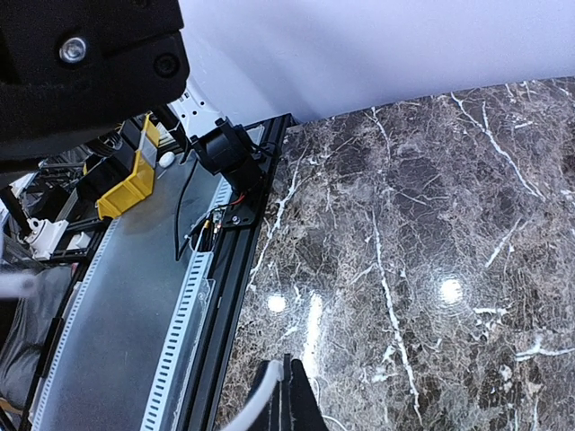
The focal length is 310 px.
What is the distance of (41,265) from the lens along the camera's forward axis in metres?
0.806

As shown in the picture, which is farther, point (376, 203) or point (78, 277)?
point (78, 277)

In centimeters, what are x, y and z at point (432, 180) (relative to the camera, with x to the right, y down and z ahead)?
(21.8, -5.0, 40.0)

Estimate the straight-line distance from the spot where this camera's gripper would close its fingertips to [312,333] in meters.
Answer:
0.271

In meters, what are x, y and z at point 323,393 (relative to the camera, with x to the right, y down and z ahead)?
(0.049, 0.193, 0.296)

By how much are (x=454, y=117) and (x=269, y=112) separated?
0.398 m

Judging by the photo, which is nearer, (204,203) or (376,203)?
(376,203)

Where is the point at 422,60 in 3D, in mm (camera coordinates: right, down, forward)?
(279, -302, 501)

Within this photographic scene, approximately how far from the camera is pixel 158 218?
2.135 feet

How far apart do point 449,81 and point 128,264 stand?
771 millimetres

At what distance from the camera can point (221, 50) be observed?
0.565m

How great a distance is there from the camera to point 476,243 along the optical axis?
31.7 centimetres

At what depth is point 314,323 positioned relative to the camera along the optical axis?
354 mm

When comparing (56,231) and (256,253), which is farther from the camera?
(56,231)

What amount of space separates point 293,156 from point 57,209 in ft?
10.444

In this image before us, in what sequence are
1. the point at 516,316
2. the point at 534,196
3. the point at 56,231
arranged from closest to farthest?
the point at 516,316 → the point at 534,196 → the point at 56,231

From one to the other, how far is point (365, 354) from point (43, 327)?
811mm

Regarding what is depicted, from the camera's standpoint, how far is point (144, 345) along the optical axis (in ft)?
1.450

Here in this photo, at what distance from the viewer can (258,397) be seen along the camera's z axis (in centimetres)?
7.0

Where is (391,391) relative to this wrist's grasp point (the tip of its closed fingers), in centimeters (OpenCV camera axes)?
(11.4, 12.7, 17.3)

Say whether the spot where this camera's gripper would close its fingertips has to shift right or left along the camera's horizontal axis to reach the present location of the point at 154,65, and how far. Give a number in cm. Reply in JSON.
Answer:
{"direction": "left", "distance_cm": 3.6}

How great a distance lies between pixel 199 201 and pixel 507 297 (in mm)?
555

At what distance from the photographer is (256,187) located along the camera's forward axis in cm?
54.3

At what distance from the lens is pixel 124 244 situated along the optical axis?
0.655 metres

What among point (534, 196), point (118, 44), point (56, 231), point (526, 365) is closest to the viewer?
point (118, 44)

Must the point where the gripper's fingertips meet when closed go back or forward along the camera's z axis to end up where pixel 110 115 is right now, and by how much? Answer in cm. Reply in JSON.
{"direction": "back", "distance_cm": 2.4}

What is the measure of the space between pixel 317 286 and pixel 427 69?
0.469m
